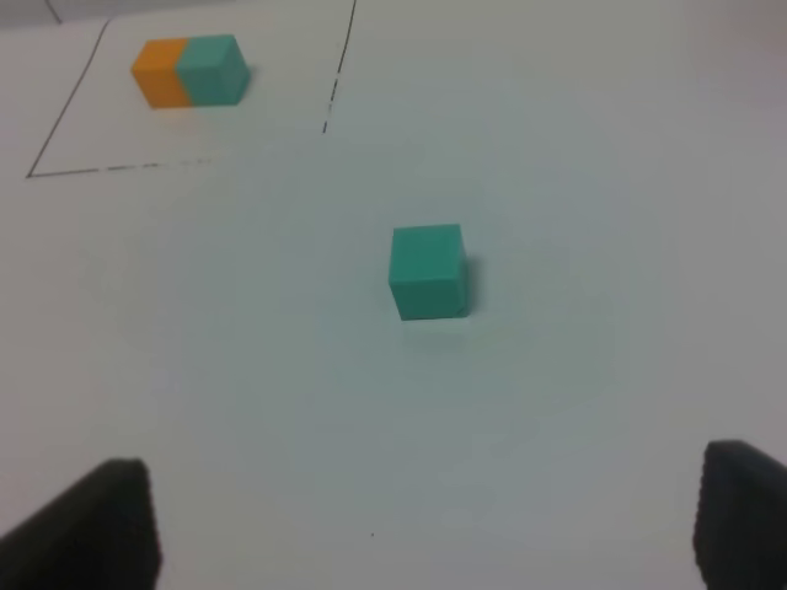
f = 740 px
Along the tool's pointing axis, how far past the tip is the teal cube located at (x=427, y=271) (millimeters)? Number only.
283
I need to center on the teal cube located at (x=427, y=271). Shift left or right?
right
